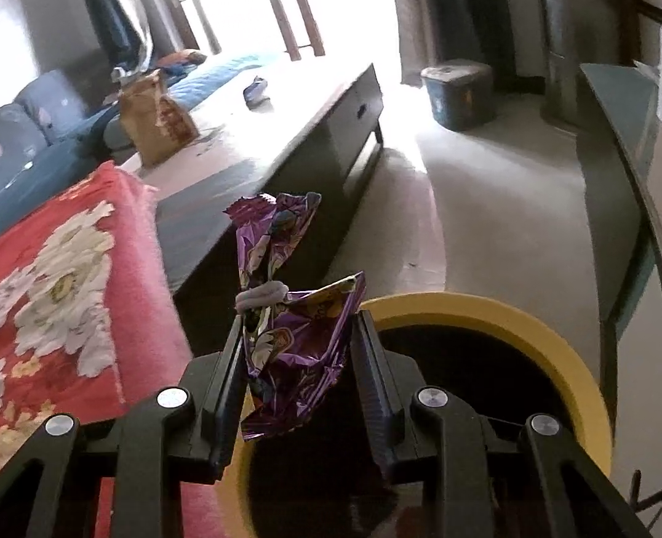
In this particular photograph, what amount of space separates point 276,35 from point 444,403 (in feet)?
8.589

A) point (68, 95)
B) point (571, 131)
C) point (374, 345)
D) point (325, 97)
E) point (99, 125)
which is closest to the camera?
point (374, 345)

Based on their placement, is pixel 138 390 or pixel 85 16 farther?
pixel 85 16

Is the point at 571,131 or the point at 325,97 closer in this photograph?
the point at 325,97

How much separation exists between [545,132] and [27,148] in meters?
3.127

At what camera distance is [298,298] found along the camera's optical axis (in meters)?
0.108

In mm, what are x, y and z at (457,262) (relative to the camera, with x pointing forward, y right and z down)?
(1007, 348, -14)

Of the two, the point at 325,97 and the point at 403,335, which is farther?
the point at 325,97

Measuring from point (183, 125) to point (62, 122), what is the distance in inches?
80.44

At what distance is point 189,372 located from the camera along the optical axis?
0.286 feet

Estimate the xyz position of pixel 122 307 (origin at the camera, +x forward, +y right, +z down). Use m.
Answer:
(0.311, -0.191, 0.039)

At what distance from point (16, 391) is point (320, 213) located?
83.5 cm

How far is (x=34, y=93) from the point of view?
6.508 ft

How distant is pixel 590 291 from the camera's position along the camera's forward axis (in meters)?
0.798

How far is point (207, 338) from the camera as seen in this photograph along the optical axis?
0.619m

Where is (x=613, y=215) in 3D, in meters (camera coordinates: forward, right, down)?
(0.590, 0.561, -0.089)

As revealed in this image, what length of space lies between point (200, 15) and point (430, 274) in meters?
2.414

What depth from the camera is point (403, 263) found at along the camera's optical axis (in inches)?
41.73

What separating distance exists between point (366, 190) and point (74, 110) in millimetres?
2417

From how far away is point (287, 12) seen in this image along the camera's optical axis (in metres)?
1.970

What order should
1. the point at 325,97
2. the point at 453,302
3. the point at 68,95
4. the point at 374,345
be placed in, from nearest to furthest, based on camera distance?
1. the point at 374,345
2. the point at 453,302
3. the point at 325,97
4. the point at 68,95

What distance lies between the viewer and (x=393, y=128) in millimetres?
1665

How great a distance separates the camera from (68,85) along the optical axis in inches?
85.78
